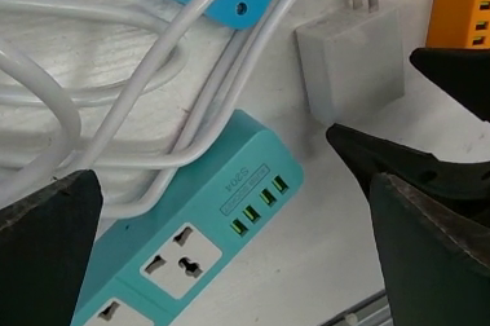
If the white adapter seen at (x=352, y=54) and the teal power strip seen at (x=153, y=261) were both pushed rightward across the camera's view, which of the white adapter seen at (x=352, y=54) or the teal power strip seen at (x=153, y=261) would be in the lead?
the white adapter
If x increases rightward in the image, is the image x of the white adapter seen at (x=352, y=54) minus the image x of the teal power strip seen at (x=153, y=261) negative or positive?
positive
If the picture were flipped upside down, would the white adapter seen at (x=352, y=54) be below the teal power strip seen at (x=153, y=261)?
yes
